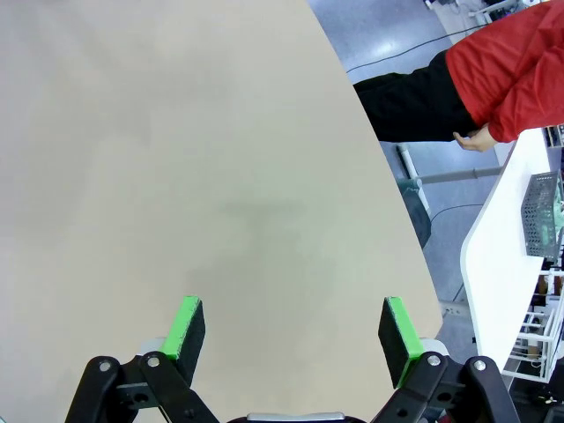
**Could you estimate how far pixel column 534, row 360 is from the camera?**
Its depth is about 272.1 cm.

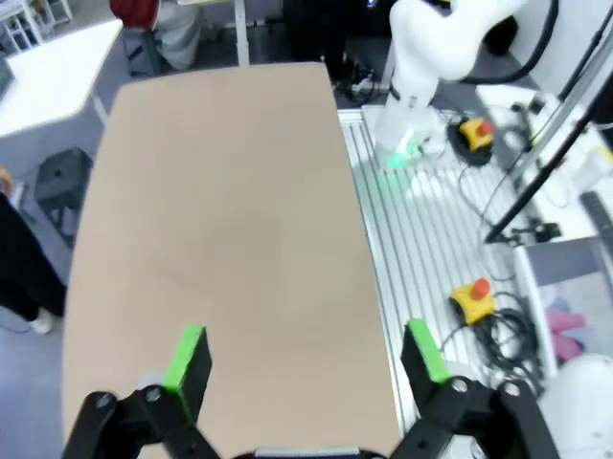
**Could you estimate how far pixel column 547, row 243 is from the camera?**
Its depth is about 76.0 cm.

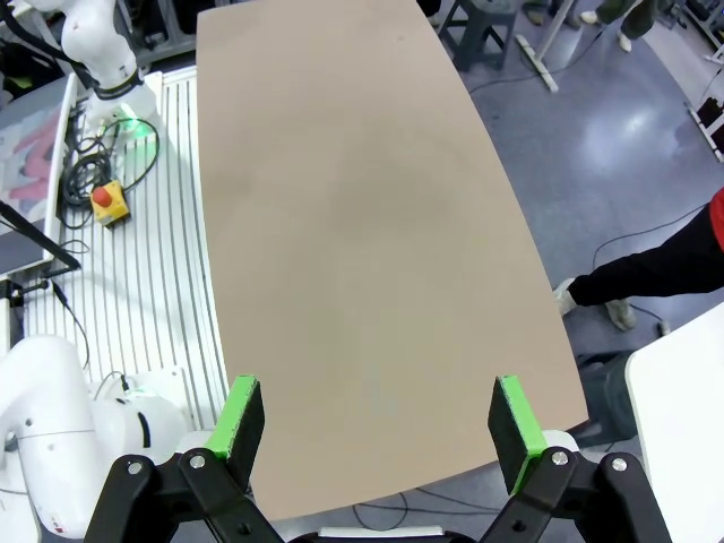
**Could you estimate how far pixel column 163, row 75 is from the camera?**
Its depth is about 96.9 cm.

